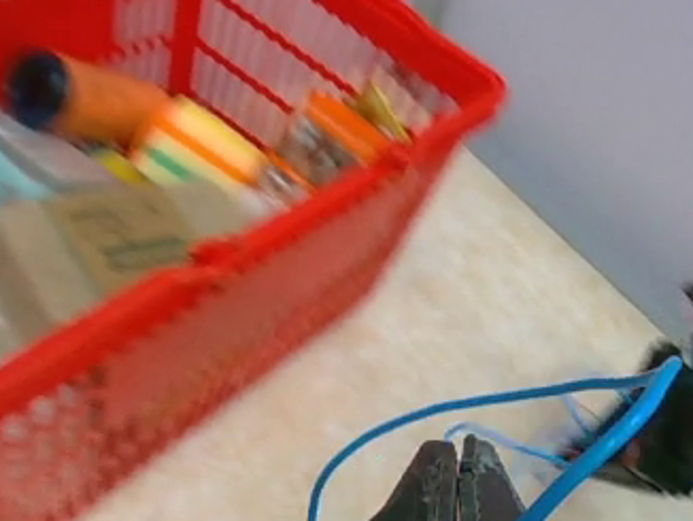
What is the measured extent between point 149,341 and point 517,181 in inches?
26.81

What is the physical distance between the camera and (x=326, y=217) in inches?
19.14

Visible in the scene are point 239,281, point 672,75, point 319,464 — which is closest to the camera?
point 239,281

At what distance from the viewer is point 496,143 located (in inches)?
40.68

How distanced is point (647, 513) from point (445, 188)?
0.411 metres

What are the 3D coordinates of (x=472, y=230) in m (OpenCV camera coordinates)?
(0.134, -0.031, 0.875)

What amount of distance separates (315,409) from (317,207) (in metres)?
0.242

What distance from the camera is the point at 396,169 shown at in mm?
518

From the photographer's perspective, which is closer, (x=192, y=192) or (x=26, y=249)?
(x=26, y=249)

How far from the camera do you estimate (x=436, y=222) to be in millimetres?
868

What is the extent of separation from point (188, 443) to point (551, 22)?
60.6 cm

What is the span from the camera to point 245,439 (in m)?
0.628

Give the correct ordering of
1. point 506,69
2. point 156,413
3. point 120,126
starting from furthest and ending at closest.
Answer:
1. point 506,69
2. point 120,126
3. point 156,413

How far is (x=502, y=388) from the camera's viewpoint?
72.6 cm

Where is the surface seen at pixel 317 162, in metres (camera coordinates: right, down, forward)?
(-0.021, -0.076, 0.678)

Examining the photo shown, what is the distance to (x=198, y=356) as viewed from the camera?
50.8 cm

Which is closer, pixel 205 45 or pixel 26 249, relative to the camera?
pixel 26 249

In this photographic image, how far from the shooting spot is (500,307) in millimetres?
801

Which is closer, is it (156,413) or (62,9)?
(156,413)

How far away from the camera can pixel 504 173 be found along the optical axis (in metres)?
1.036

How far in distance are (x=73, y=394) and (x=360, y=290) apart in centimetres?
32.5

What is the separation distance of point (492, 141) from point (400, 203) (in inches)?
18.21

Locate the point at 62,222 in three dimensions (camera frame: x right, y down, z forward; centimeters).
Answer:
(-16.4, -2.1, 51.6)
